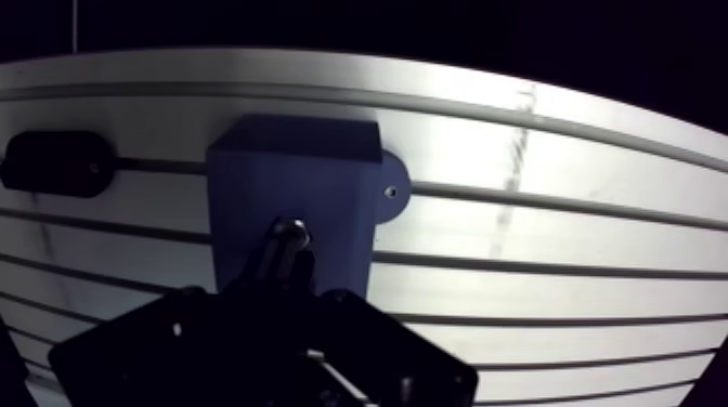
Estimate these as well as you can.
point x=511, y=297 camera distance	28.1 centimetres.
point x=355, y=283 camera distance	18.8 centimetres.
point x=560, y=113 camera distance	22.0 centimetres.
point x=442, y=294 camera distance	28.0 centimetres.
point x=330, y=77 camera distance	21.7 centimetres.
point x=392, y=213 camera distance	24.0 centimetres.
